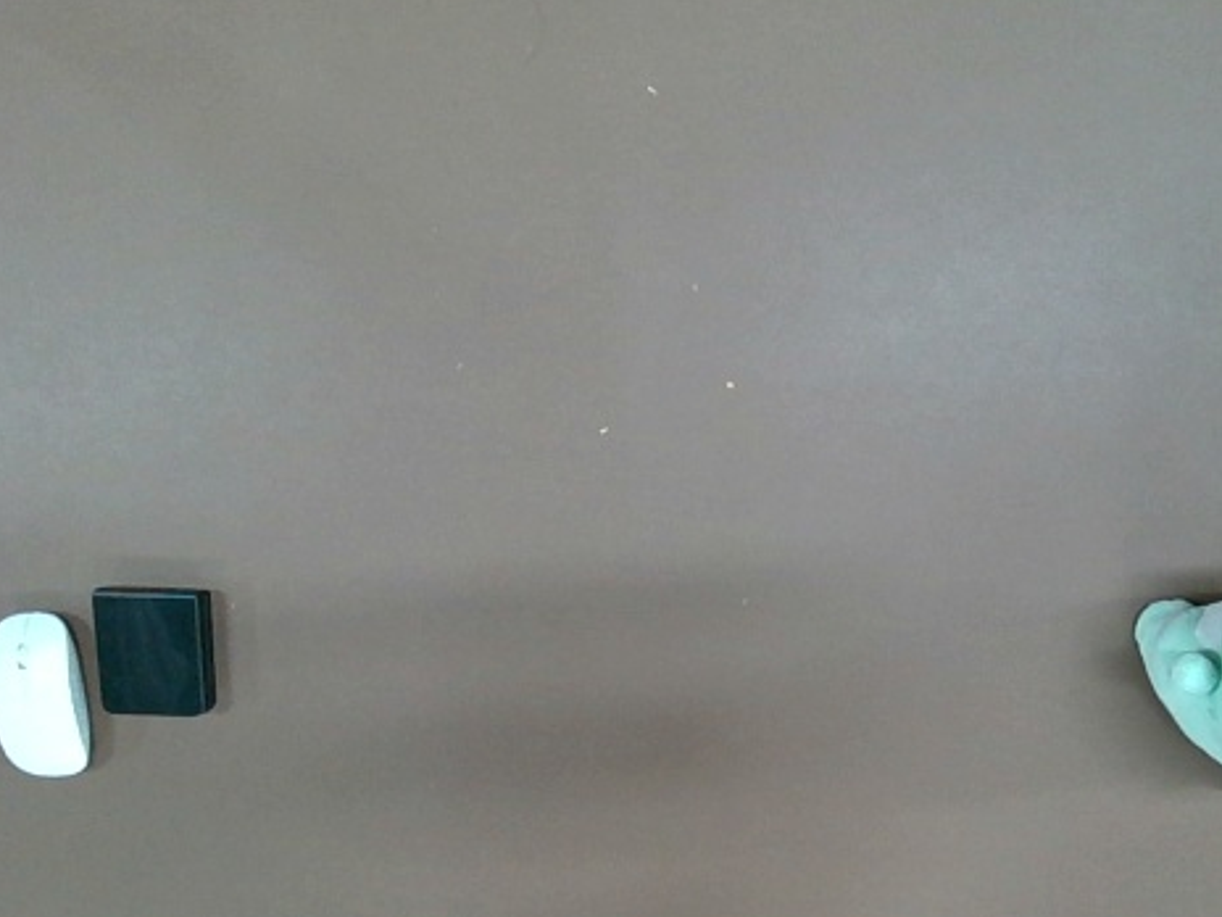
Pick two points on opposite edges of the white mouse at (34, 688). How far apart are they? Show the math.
Physical span ≈ 11.2 cm
Opposite edges: (19, 612), (52, 775)
Apparent span = √((52 - 19)² + (775 - 612)²) = 166 px
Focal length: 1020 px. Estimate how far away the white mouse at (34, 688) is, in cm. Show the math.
Distance from the camera = focal length · physical span / apparent span = 1020 · 11.2 / 166 = 68.8 cm
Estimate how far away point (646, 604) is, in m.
0.648
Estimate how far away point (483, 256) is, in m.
0.618
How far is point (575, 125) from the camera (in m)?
0.602
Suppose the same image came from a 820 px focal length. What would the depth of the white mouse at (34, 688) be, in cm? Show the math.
Distance from the camera = focal length · physical span / apparent span = 820 · 11.2 / 166 = 55.3 cm
